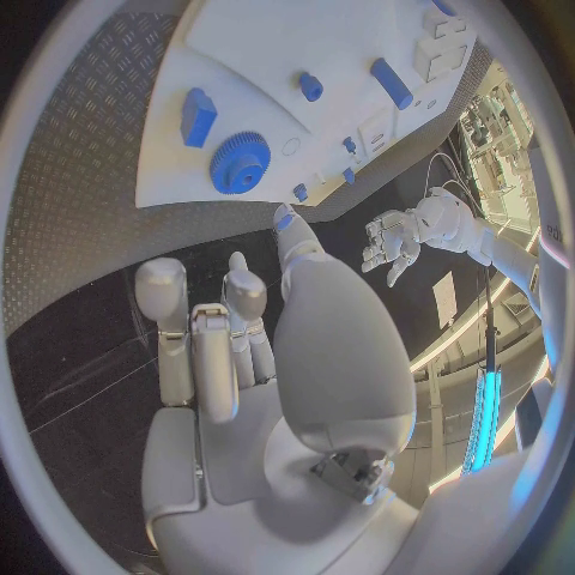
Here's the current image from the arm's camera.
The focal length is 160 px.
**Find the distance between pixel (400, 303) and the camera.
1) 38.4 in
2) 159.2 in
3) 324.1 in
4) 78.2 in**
1) 38.4 in

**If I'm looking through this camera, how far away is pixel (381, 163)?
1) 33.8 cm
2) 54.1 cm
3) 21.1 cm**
1) 33.8 cm

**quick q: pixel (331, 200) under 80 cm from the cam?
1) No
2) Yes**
2) Yes

